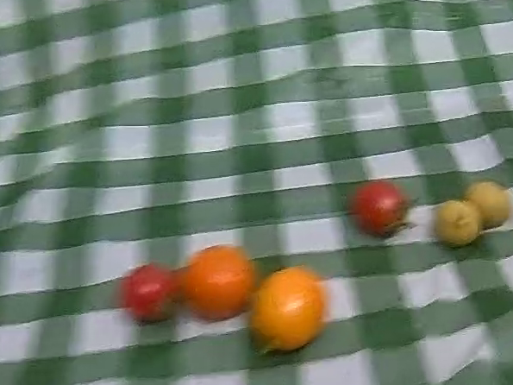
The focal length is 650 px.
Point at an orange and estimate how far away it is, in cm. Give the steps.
Location: (217, 277)
Edge pixels: (192, 309), (246, 255)
Apparent size = √((246 - 192)² + (309 - 255)²) = 76 px
True size ≈ 4.0 cm
Depth = focal length · true size / apparent size = 650 · 4.0 / 76 = 34.2 cm
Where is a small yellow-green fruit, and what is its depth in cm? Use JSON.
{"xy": [457, 219], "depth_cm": 36.9}
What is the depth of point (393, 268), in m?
0.37
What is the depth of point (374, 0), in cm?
50.3
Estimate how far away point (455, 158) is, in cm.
43.5
